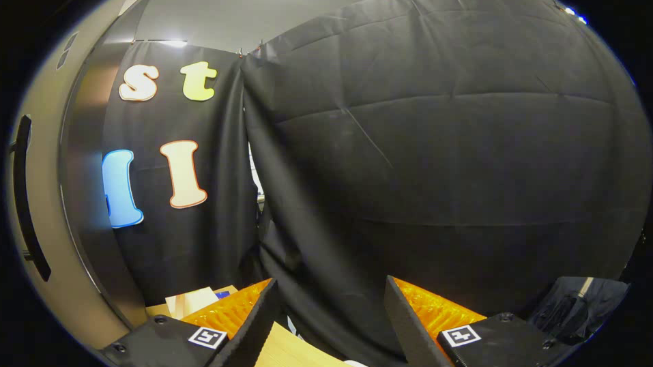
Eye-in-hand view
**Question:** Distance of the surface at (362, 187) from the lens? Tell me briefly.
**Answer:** That's 62.9 cm.

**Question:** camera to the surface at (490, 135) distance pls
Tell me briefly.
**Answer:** Approximately 40.5 cm.

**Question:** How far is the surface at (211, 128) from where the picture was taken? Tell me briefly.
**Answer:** 89.9 cm, roughly.

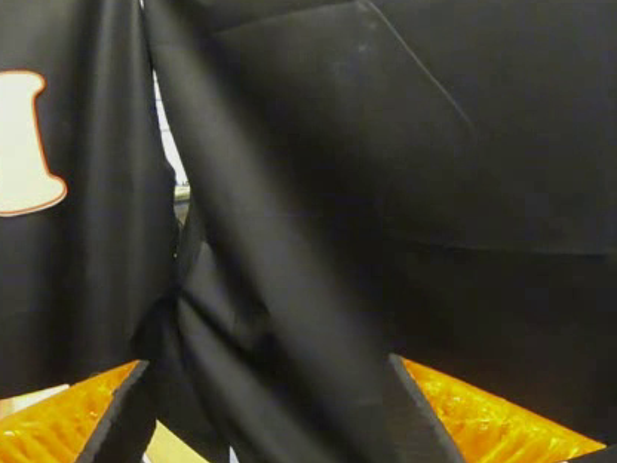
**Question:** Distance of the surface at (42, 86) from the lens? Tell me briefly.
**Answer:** That's 80.0 cm.

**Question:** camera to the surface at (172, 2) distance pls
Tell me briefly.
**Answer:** Approximately 86.0 cm.

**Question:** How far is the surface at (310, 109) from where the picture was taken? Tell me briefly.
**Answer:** 68.5 cm, roughly.

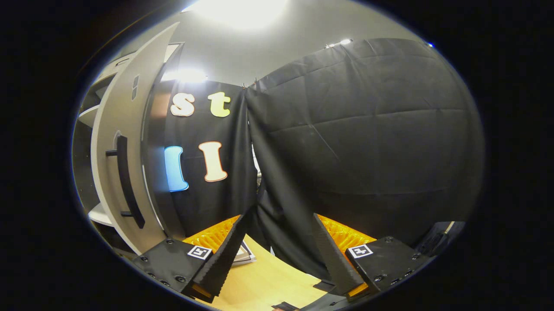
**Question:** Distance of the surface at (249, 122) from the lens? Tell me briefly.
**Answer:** That's 111.7 cm.

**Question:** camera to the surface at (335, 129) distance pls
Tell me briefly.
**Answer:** Approximately 58.6 cm.

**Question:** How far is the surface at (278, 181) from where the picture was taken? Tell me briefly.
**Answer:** 87.6 cm, roughly.

